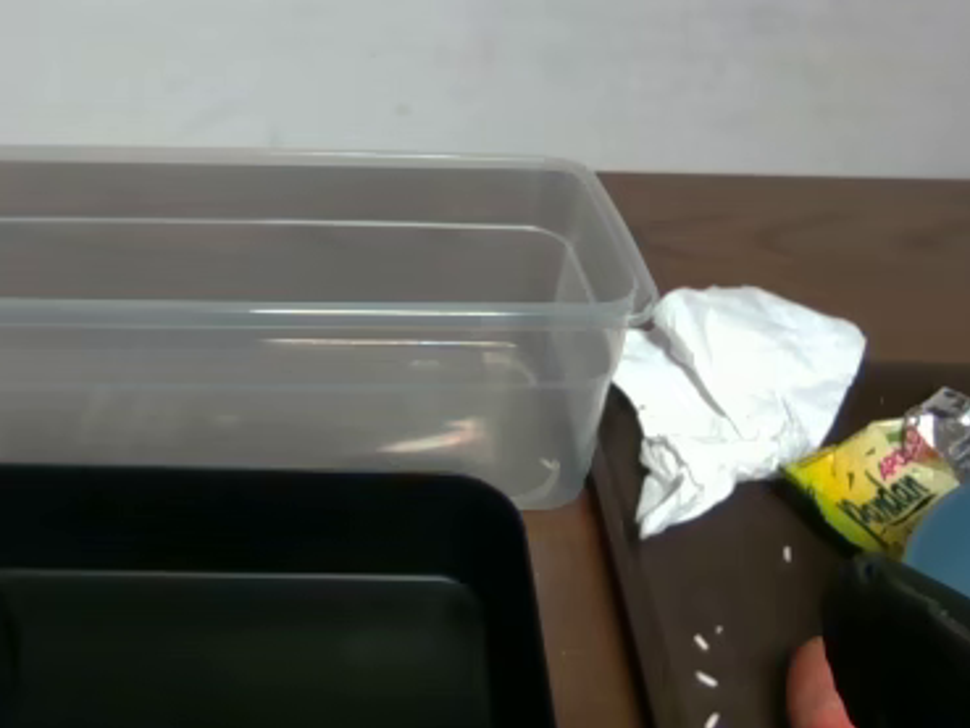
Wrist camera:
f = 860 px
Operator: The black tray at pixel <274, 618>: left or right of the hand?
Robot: Left.
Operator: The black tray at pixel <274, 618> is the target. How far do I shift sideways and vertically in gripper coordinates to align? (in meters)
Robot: 0.049m left and 0.149m down.
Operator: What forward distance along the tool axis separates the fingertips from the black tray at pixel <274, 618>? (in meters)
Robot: Roughly 0.138m.
